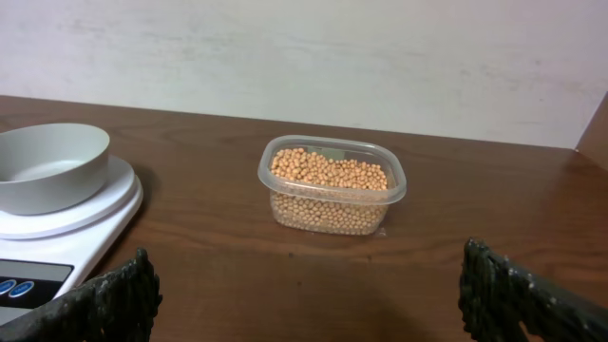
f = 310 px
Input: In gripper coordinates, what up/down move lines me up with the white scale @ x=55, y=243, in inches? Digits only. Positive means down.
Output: 4.1
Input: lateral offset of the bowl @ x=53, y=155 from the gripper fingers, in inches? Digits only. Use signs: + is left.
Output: 11.0
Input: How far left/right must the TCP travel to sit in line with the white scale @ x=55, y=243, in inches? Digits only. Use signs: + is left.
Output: 8.8
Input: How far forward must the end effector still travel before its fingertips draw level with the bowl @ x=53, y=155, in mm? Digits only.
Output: 244
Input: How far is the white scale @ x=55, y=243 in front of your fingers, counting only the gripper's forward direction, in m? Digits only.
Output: 0.150
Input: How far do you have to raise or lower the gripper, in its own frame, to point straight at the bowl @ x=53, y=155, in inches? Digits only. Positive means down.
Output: 2.2
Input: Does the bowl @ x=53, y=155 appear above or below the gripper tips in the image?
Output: above
